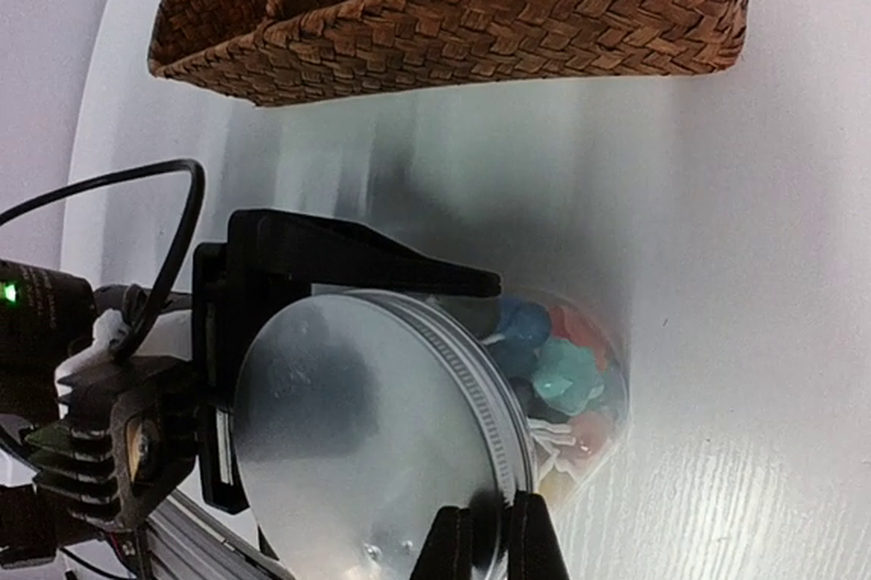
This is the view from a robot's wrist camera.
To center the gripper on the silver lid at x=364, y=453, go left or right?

Left

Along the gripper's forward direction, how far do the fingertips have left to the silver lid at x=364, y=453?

Roughly 1.7 centimetres

